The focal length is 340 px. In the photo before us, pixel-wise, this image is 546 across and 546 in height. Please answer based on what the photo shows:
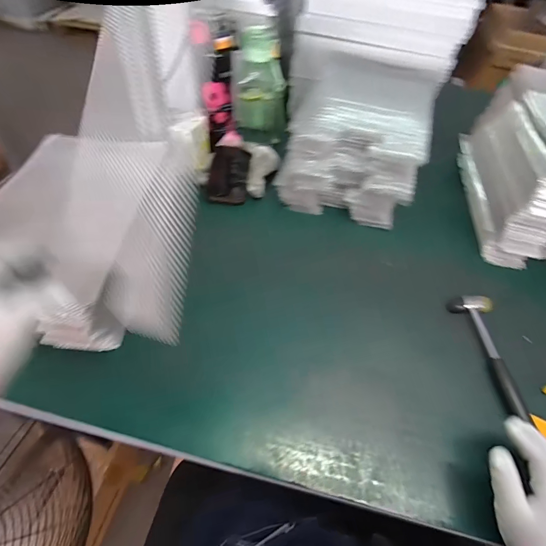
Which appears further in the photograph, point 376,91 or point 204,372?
point 376,91

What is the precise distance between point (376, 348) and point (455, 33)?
65.7 centimetres

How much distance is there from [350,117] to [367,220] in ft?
0.599

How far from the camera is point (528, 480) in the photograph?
0.334m

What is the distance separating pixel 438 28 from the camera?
0.701 metres

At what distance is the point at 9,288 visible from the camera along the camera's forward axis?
28.6cm

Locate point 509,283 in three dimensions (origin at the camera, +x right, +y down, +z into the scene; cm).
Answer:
(40.8, 1.8, 58.6)

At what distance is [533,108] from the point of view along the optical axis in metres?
0.581

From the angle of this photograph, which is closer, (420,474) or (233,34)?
(420,474)

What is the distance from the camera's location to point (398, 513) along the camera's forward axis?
0.368 metres

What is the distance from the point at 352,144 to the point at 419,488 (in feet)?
1.587

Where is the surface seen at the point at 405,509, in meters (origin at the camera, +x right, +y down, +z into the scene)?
(0.145, 0.257, 0.370)

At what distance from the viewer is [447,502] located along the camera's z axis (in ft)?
1.232

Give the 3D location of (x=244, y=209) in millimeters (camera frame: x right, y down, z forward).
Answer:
(-55, -122, 651)

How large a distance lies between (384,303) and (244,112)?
500 mm

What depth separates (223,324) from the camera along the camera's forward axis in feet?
1.868

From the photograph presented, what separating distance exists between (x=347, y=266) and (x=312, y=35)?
56.0 cm

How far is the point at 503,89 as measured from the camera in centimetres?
68.3

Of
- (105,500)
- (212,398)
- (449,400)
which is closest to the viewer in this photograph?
(449,400)

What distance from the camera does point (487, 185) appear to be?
0.648 metres

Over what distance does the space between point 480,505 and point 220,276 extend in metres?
0.459

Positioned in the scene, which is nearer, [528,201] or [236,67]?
[528,201]

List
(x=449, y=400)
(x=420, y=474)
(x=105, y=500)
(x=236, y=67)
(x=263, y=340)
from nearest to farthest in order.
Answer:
(x=420, y=474) → (x=449, y=400) → (x=263, y=340) → (x=236, y=67) → (x=105, y=500)
